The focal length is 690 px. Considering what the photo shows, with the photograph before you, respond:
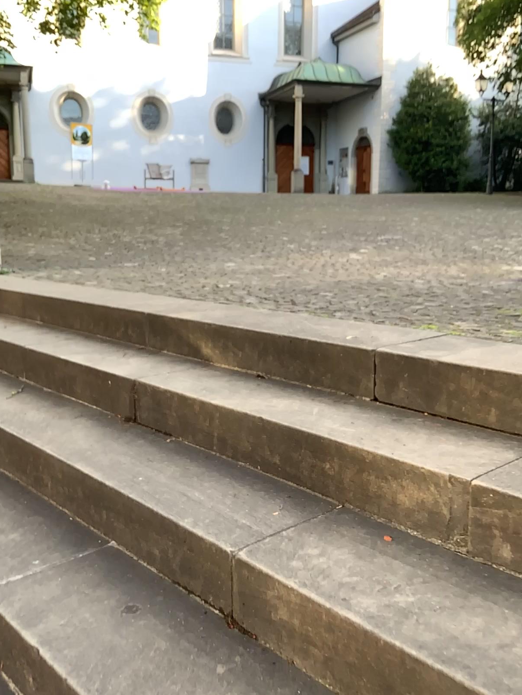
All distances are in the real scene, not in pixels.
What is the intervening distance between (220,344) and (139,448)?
551 millimetres

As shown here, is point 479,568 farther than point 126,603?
No

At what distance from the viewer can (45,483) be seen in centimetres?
203

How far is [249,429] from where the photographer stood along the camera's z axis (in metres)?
1.84

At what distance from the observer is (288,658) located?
1.28 metres

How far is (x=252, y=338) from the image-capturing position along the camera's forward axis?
7.59 feet

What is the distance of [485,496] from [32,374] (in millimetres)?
2049

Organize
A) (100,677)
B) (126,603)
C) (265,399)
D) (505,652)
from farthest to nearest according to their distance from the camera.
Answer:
(265,399)
(126,603)
(100,677)
(505,652)

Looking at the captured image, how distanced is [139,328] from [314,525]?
1562 mm

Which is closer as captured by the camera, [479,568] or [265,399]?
[479,568]

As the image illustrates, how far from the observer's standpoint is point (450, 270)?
447cm

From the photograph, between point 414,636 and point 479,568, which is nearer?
point 414,636

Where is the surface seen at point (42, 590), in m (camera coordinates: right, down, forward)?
(-0.47, 0.53, 1.52)

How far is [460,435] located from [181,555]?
697 millimetres

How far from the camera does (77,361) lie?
2.55 m

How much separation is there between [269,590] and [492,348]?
938 millimetres

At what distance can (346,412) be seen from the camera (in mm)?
1825

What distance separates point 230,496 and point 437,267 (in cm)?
328

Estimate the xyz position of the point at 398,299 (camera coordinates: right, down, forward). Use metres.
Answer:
(0.75, -0.26, 3.77)

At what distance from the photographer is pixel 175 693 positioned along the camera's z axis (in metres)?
1.20

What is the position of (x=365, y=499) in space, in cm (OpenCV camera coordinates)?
(23, 34, 155)

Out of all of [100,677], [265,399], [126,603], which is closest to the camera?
[100,677]

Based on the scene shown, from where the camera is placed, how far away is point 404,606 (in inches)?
46.9
